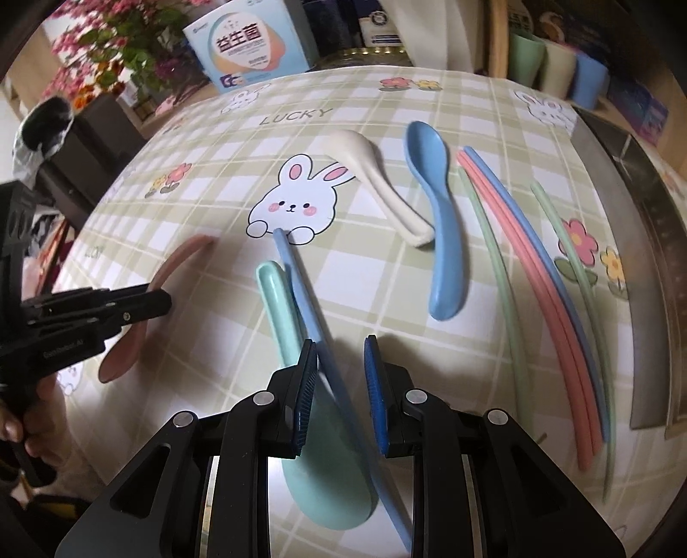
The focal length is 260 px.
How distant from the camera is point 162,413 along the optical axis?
0.136 metres

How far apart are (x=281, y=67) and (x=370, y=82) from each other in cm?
29.3

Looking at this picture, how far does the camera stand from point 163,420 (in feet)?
0.439

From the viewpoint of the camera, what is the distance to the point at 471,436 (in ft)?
0.205

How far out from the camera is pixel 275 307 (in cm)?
14.7

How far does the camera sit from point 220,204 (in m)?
0.212

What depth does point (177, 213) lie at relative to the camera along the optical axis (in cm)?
22.9

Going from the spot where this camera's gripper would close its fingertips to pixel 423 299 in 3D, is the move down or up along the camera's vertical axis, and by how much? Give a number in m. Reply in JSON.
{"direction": "up", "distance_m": 0.029}

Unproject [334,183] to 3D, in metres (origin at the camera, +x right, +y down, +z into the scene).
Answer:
(-0.003, -0.076, 0.189)

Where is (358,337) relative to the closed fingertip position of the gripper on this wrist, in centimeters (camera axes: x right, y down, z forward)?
(0.9, -1.0, 0.5)

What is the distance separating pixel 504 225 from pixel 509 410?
0.108 meters

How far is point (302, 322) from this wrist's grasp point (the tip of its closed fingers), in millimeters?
30

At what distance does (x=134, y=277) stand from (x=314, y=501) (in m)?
0.244

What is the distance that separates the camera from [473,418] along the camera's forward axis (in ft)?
0.228

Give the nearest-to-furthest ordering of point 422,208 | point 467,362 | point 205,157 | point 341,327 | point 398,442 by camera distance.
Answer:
1. point 398,442
2. point 467,362
3. point 341,327
4. point 422,208
5. point 205,157

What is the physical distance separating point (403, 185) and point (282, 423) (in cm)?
16.4

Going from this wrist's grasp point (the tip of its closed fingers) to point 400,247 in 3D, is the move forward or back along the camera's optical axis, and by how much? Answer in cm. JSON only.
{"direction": "forward", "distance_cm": 2.3}

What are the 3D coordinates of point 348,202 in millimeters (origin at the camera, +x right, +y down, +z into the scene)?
(7, -57, 177)

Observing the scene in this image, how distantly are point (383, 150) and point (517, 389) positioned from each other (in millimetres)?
195

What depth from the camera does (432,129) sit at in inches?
6.78

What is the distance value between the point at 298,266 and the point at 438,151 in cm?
13.4

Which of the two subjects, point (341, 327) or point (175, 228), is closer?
point (341, 327)

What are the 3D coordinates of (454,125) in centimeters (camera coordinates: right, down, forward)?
(10.7, -14.8, 19.7)

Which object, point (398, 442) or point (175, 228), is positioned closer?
point (398, 442)

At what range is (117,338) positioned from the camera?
174 mm

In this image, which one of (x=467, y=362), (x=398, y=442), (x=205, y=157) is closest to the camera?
(x=398, y=442)
